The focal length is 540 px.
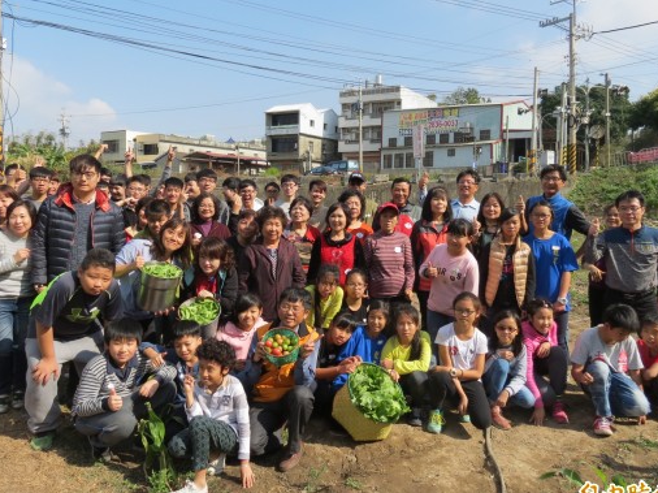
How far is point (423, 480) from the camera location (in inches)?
135

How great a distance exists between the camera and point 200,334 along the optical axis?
12.5ft

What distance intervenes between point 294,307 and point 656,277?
3.18 m

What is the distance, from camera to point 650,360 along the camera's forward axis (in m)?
4.37

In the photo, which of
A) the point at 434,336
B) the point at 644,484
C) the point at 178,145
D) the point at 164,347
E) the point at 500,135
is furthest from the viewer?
the point at 178,145

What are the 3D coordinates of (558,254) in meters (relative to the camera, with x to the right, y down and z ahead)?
(1.89, 0.06, 4.54)

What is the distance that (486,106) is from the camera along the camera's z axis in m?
38.8

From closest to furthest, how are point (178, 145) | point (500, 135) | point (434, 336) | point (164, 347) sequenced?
point (164, 347) < point (434, 336) < point (500, 135) < point (178, 145)

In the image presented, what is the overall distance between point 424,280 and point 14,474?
334cm

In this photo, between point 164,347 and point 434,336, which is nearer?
point 164,347

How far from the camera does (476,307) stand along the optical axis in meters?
4.04

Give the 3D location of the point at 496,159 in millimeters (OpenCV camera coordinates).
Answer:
(11868, -6222, 38719)

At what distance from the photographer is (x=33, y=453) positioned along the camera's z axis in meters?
3.47

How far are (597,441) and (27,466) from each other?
3.83 meters

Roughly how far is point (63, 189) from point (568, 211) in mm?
4278

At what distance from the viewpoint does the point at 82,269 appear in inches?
131

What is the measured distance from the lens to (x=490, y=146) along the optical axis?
38641 mm

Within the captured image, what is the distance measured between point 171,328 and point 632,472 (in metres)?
3.30

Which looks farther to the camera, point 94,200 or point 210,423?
point 94,200

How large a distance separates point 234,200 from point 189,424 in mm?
2547

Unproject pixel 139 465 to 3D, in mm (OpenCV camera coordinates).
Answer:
(-1222, 1407, 3471)

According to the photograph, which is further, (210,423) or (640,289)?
(640,289)

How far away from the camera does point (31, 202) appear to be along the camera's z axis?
427 cm
